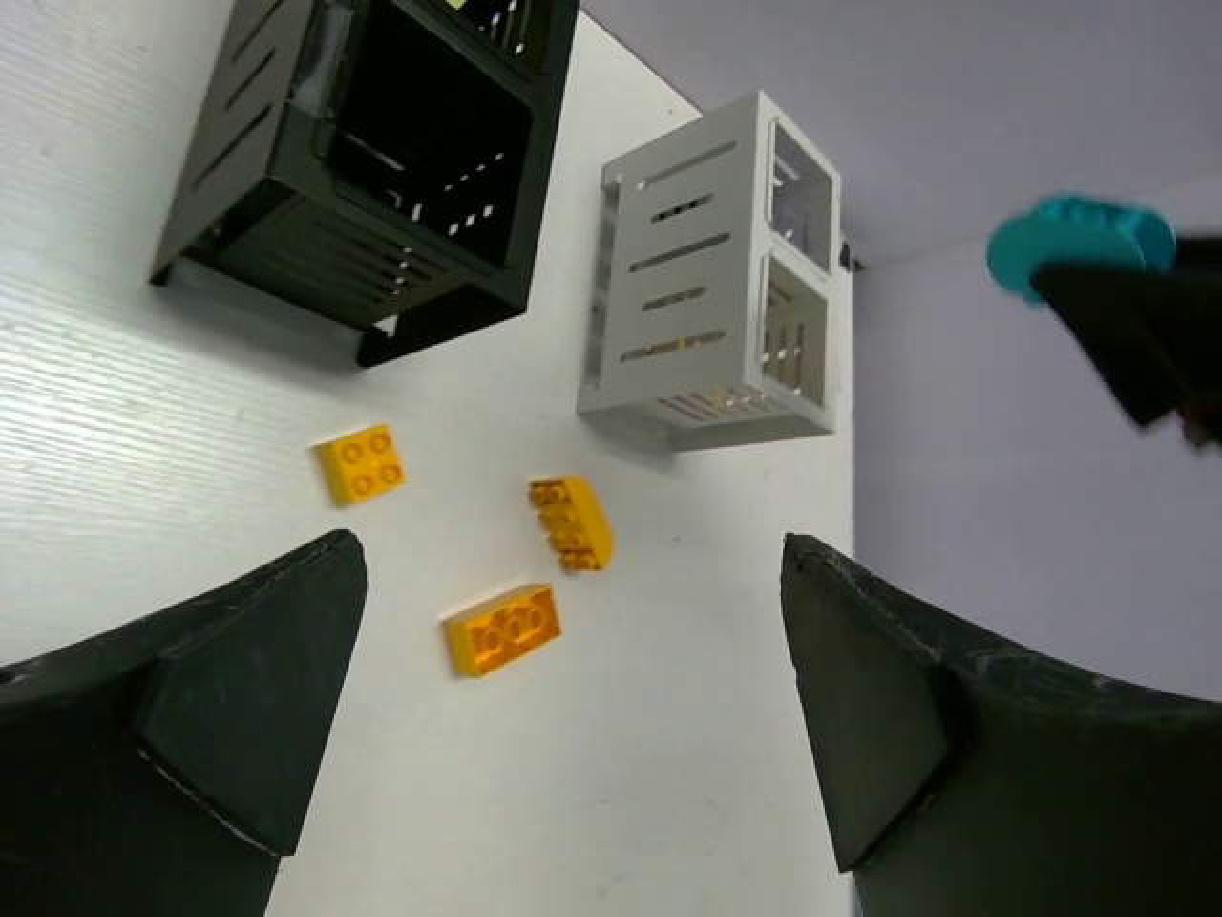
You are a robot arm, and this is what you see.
how big is the white container lengthwise
Measure in inches. Answer in a sentence. The real-world length of the white container comes to approximately 9 inches.
the white container, width
Measure in inches. Answer in a sentence. The real-world width of the white container is close to 6 inches.
